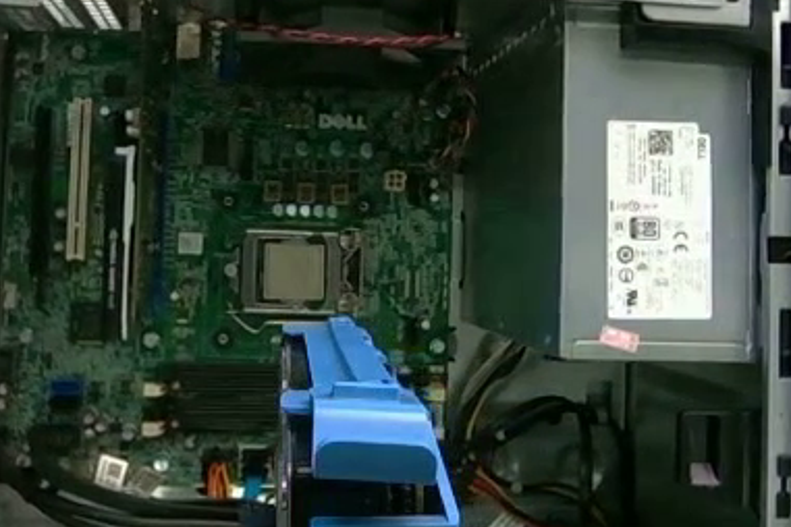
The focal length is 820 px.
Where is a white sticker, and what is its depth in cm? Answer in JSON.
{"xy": [661, 160], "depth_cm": 32.3}
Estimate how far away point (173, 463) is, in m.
0.435
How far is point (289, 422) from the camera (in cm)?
12.1
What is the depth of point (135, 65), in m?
0.447
